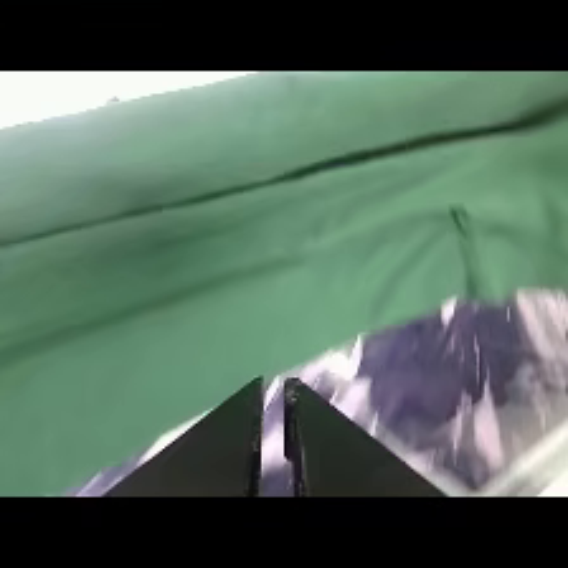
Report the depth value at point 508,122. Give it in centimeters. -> 44.4 centimeters
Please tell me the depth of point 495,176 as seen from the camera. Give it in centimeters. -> 44.5 centimeters
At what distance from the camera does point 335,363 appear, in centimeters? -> 38.7 centimeters
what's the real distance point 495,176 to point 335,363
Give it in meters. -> 0.189 meters
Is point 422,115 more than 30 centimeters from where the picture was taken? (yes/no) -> Yes
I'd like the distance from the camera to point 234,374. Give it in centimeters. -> 34.8 centimeters
